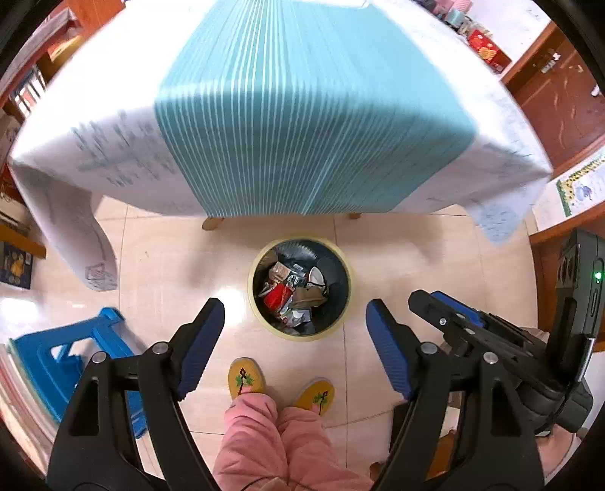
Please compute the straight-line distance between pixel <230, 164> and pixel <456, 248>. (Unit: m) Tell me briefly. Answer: About 1.065 m apart.
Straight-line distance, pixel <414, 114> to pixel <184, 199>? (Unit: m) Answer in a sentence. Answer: I'd say 0.209 m.
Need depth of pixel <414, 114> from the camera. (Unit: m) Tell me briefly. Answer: Approximately 0.133 m.
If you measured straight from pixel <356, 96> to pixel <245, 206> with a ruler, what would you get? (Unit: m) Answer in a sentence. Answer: My estimate is 0.155 m.
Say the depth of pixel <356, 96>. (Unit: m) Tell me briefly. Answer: Roughly 0.127 m from the viewpoint.
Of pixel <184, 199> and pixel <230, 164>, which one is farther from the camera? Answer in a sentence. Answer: I think pixel <184, 199>.
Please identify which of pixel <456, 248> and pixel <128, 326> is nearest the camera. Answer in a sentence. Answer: It's pixel <128, 326>.
